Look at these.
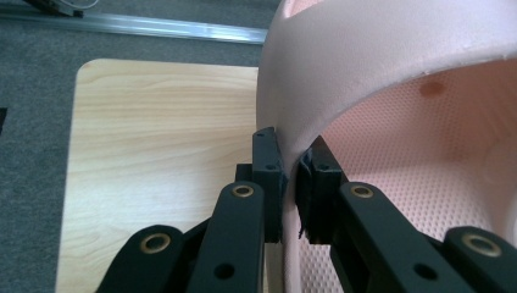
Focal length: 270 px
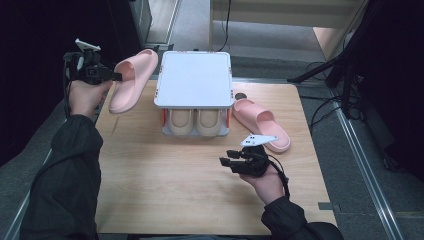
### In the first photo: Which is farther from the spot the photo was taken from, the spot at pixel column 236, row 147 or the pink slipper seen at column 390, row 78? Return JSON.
{"estimate": "spot at pixel column 236, row 147"}

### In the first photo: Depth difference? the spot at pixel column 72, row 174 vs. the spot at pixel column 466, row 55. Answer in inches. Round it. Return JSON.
{"estimate_in": 7}

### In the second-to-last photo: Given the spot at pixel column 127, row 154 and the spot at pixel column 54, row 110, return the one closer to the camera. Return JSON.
{"estimate": "spot at pixel column 127, row 154"}

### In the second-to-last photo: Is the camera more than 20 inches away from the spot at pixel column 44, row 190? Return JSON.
{"estimate": true}

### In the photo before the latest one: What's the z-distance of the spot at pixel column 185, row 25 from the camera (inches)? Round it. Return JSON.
{"estimate_in": 45}

